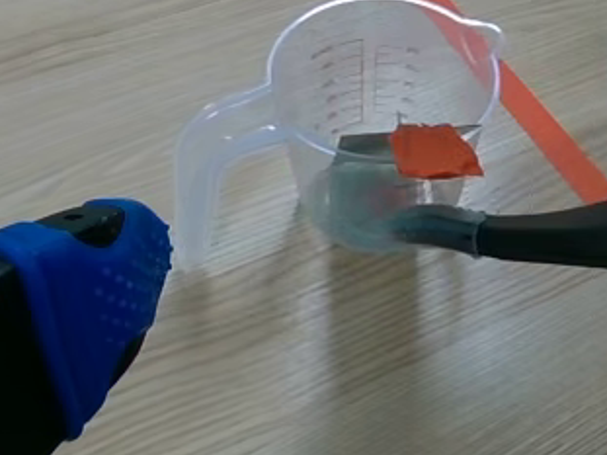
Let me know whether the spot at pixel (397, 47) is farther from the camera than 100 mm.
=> Yes
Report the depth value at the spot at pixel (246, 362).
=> 329 mm
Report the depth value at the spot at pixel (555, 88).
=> 414 mm
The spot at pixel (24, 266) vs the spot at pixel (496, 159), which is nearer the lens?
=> The spot at pixel (24, 266)
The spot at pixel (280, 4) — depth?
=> 459 mm
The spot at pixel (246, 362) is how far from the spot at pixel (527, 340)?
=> 121 mm
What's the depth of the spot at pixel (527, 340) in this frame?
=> 327 mm
